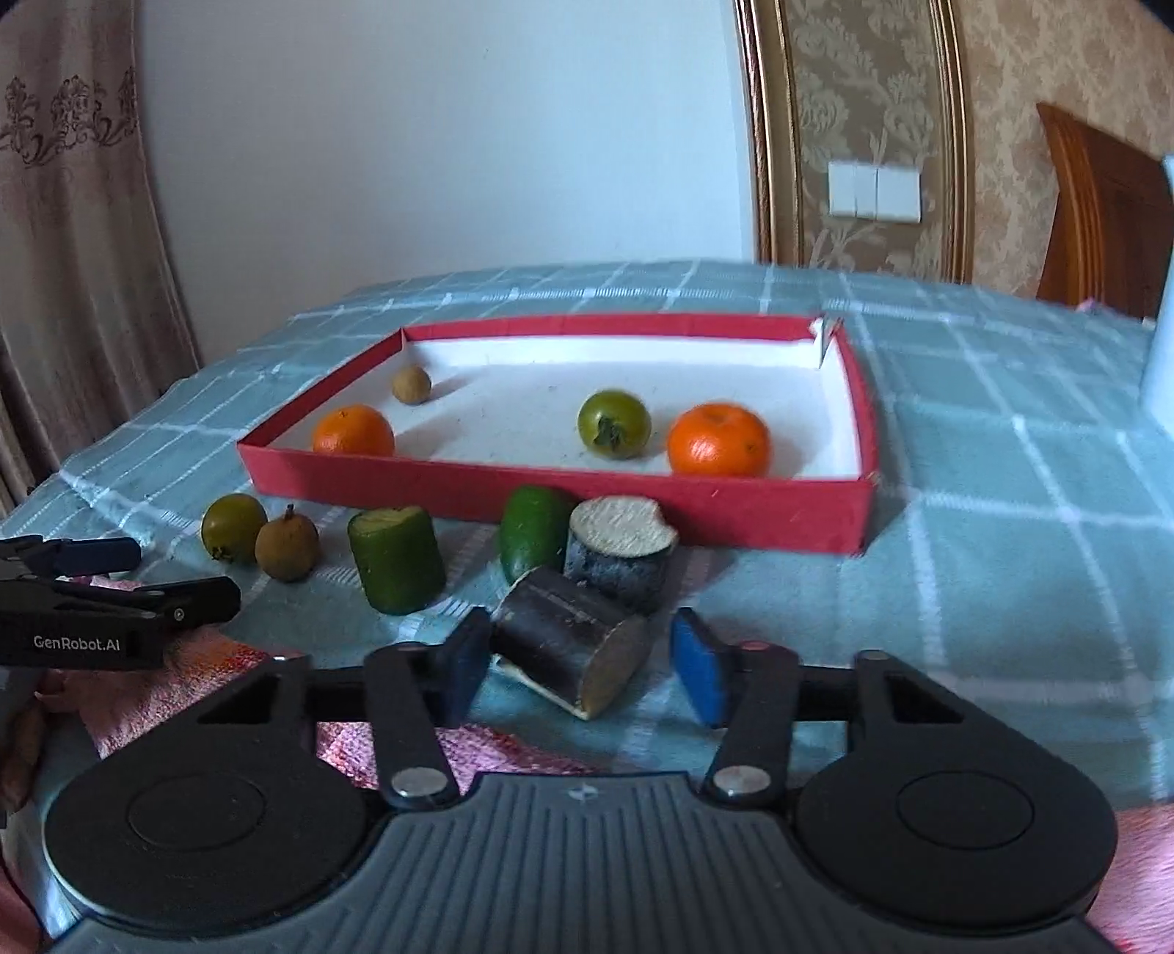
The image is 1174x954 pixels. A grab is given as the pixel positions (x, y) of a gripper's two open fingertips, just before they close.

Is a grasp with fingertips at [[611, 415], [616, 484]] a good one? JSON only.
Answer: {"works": true}

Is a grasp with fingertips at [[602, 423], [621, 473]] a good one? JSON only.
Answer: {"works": true}

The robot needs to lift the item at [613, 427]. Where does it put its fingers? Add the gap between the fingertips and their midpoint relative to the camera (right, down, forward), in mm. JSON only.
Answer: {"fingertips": [[565, 431], [679, 455]], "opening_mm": 64, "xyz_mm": [18, -23, 267]}

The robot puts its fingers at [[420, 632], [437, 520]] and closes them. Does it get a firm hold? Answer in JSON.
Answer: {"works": false, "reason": "slips"}

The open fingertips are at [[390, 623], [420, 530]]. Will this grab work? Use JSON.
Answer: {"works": true}

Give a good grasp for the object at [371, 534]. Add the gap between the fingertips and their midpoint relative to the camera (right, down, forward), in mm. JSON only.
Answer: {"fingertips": [[340, 600], [470, 546]], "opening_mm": 56, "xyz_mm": [-68, 33, 202]}

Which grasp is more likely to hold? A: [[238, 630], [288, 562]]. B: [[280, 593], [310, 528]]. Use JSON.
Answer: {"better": "B", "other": "finger_hits_object"}

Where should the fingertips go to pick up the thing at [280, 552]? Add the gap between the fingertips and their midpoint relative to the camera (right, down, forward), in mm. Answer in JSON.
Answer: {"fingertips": [[263, 605], [316, 519]], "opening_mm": 59, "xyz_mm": [-130, 31, 219]}

